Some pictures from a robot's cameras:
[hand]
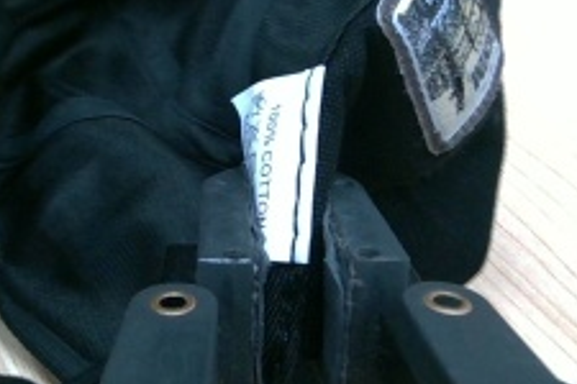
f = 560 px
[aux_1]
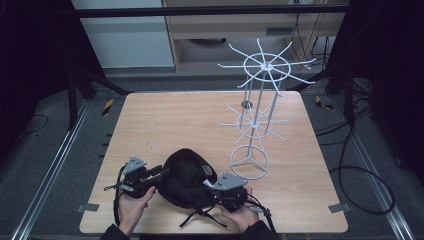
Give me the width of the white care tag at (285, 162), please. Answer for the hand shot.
approx. 12 mm

